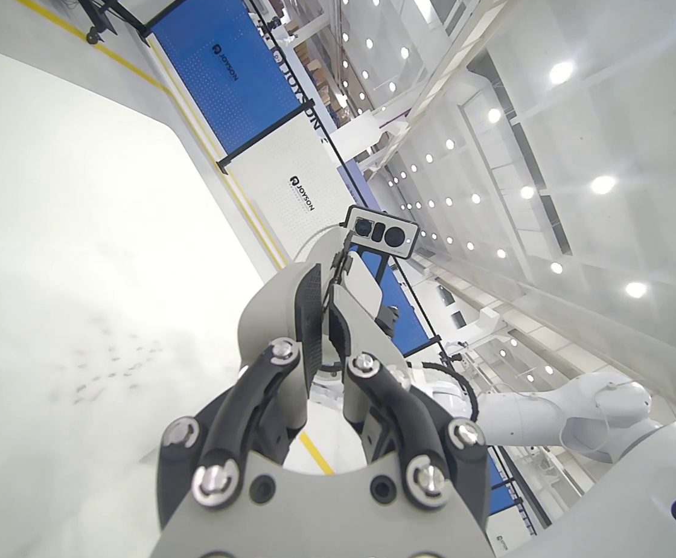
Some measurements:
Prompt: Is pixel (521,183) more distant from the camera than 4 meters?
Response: yes

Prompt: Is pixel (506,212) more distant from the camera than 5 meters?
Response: yes

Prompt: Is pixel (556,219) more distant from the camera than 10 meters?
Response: no

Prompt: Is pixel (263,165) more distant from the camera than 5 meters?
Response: no

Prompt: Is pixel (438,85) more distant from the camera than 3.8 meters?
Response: yes

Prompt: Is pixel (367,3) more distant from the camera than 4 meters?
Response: yes

